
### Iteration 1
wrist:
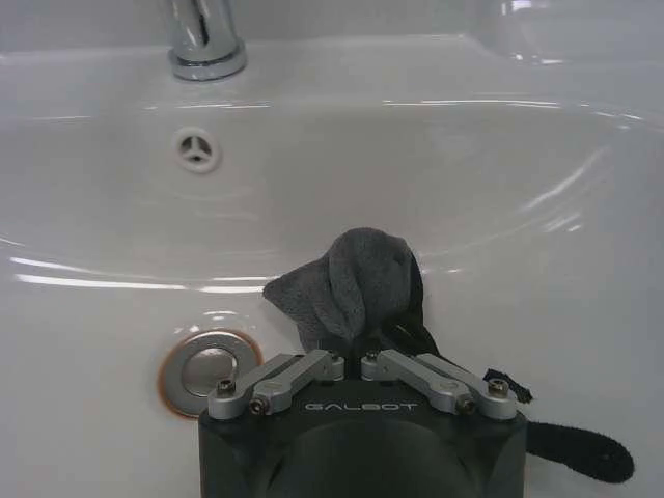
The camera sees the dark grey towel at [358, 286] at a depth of twenty-two centimetres.
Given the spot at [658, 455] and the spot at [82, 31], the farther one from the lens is the spot at [82, 31].
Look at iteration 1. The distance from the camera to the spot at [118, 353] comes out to twenty-six centimetres.
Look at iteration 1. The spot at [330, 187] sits twenty-five centimetres from the camera.

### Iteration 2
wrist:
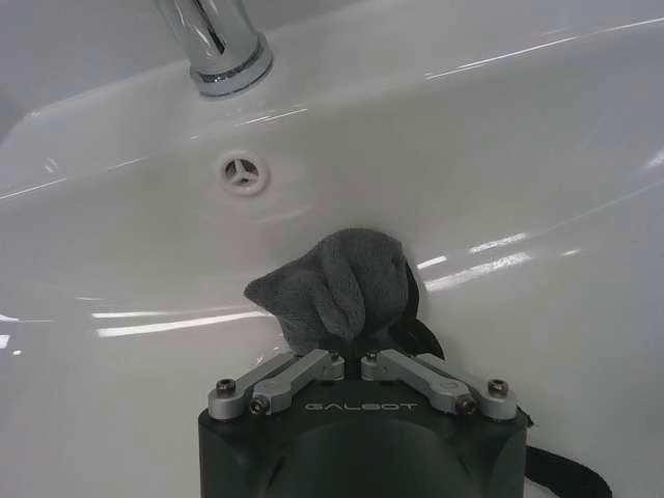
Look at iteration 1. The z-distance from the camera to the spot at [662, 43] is twenty-two centimetres.
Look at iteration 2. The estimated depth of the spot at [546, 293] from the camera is twenty-one centimetres.
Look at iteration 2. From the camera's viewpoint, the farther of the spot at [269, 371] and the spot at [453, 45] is the spot at [453, 45].
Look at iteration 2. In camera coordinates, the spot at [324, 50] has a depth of twenty-two centimetres.
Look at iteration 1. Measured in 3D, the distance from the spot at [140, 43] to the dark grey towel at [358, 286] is twenty-three centimetres.
